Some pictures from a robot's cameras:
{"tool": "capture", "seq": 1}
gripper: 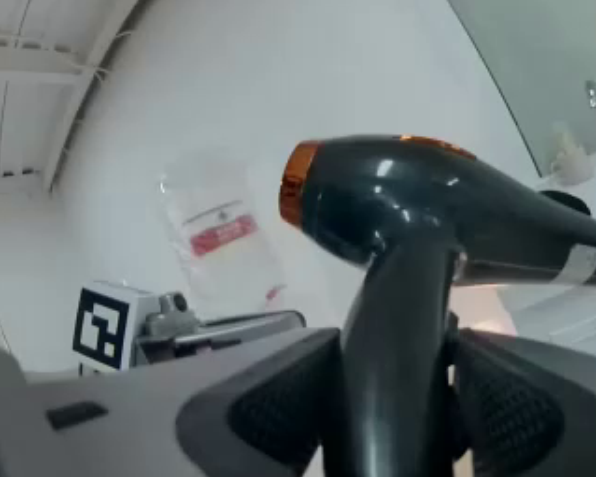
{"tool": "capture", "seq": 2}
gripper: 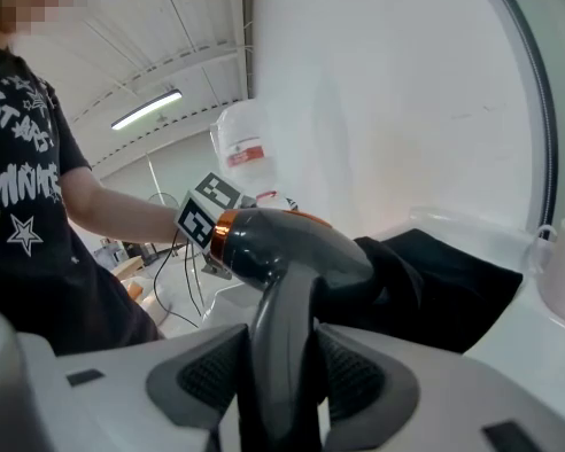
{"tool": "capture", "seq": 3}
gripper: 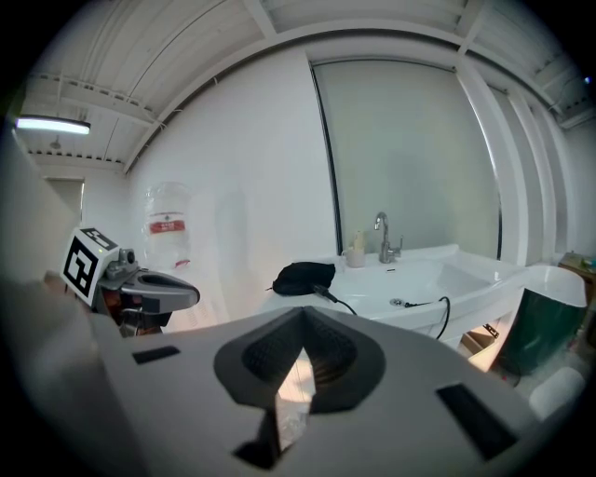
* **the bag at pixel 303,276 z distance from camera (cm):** 48
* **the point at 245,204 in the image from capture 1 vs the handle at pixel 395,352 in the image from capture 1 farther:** point at 245,204 in the image from capture 1
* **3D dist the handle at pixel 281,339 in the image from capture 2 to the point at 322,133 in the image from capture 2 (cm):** 89
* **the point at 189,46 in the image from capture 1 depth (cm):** 127
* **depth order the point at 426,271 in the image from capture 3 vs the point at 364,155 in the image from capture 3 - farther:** point at 364,155 in the image from capture 3
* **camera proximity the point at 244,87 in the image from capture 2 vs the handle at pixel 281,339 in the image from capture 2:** handle at pixel 281,339 in the image from capture 2
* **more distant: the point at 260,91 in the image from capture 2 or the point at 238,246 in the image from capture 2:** point at 260,91 in the image from capture 2
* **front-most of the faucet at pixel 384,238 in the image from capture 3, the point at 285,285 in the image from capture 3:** point at 285,285 in the image from capture 3
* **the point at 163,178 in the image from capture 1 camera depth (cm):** 76
